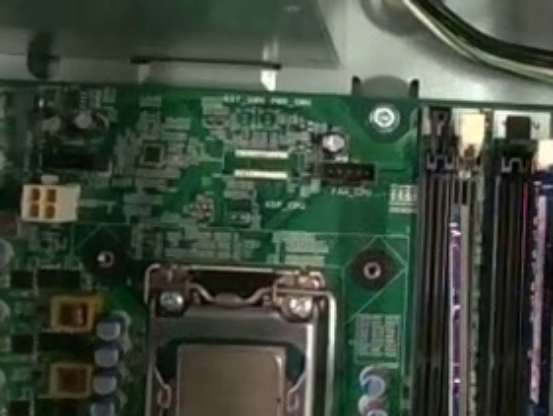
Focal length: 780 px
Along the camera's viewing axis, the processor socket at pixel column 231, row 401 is 9 in out.
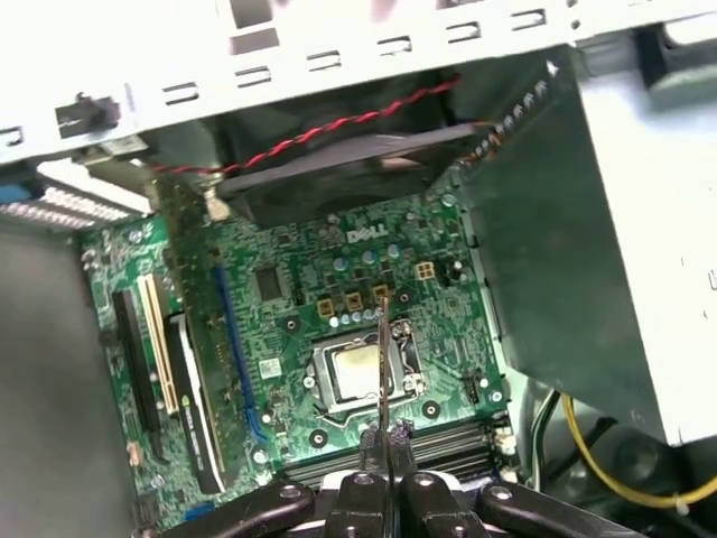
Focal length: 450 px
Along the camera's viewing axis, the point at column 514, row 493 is 4 in out.
